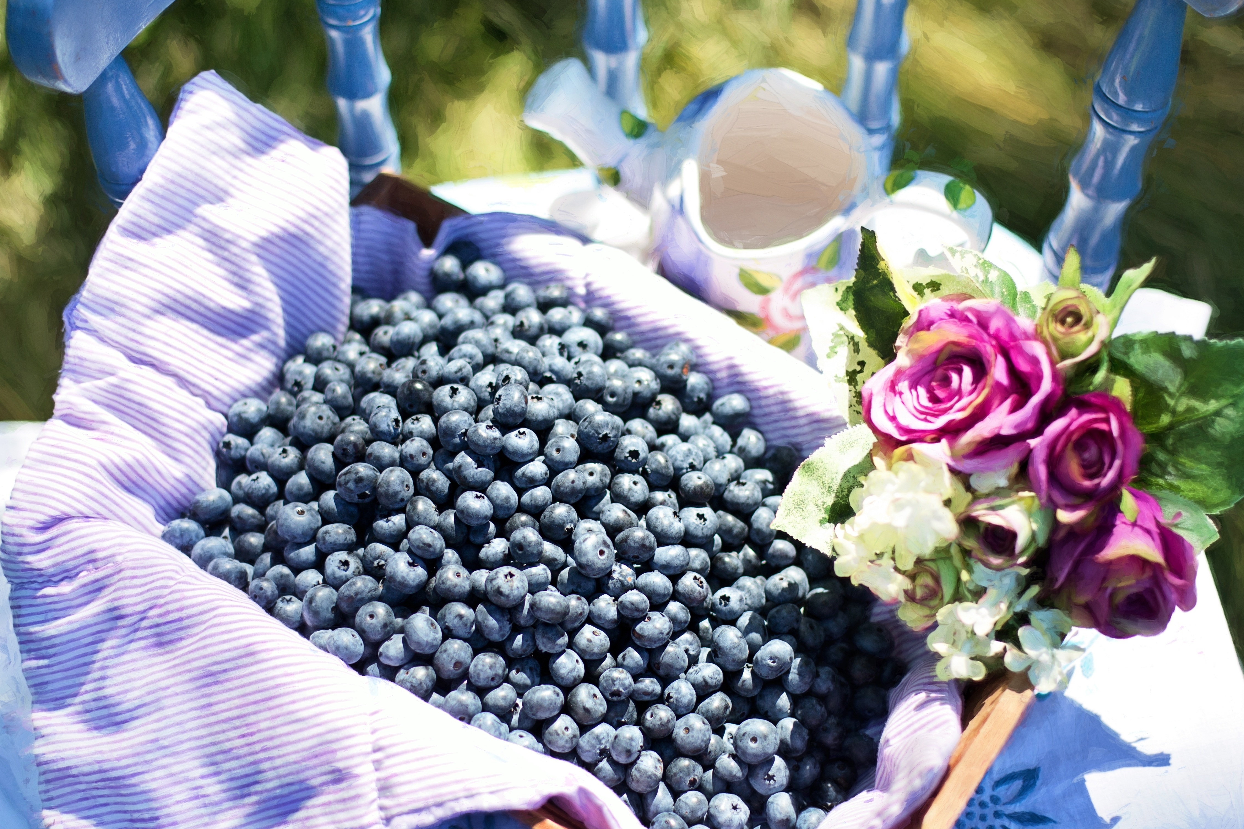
Prompt: Estimate, in the real 3D scene, the distance from the chair spindle @ (1121, 137) to the white ceramic pitcher @ (746, 186). (in inches) No need to be exact.
Response: 6

Prompt: What's the end-to-end length of the white ceramic pitcher @ (746, 186)? (in inches) No need to be exact.
Response: 7

Prompt: Need depth of the chair spindle @ (1121, 137) from the camera. (in inches) No need to be exact.
Response: 24

